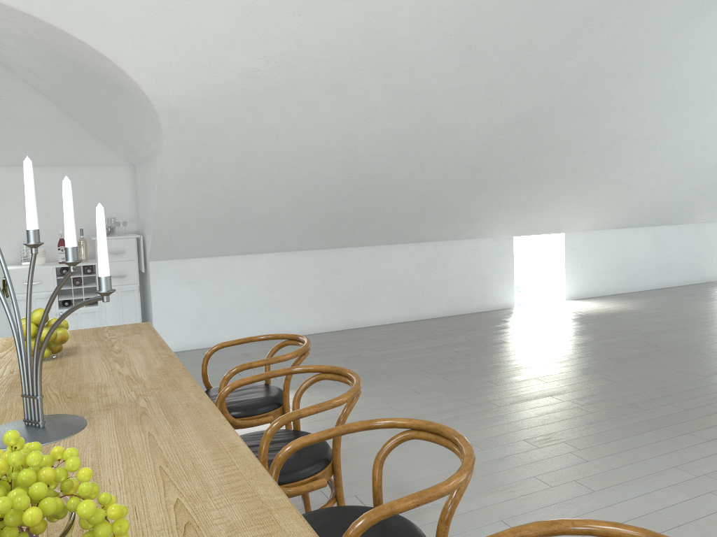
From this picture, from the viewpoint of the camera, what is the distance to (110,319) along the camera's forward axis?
19.8ft

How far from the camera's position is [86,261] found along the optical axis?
240 inches

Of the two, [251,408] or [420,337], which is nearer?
[251,408]

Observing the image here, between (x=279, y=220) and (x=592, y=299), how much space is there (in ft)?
15.0

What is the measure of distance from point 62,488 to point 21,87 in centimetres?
547

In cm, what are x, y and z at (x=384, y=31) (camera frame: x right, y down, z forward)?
(18, -154, 437)

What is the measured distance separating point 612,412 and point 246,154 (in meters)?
3.30

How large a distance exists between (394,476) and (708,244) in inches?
322

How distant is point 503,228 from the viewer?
24.7 feet

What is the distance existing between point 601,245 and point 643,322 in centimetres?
201

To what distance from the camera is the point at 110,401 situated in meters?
1.95

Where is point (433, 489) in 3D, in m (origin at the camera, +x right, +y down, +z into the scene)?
(0.18, 0.57, 1.47)

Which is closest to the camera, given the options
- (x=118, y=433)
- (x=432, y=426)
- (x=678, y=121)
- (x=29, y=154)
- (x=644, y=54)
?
(x=118, y=433)

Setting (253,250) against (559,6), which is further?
(253,250)

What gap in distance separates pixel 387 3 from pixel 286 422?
3102 millimetres

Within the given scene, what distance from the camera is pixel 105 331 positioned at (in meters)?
3.11

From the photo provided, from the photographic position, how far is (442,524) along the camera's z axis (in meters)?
1.56

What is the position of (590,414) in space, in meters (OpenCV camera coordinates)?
(1.47, 1.05, 3.94)

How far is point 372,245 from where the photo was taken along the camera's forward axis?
6967mm

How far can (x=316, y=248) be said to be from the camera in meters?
6.66

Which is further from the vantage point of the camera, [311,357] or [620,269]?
[620,269]

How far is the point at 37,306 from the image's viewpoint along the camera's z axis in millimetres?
5751

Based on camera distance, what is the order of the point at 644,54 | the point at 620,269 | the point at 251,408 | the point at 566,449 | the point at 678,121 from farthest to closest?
the point at 620,269 > the point at 678,121 > the point at 644,54 > the point at 566,449 > the point at 251,408
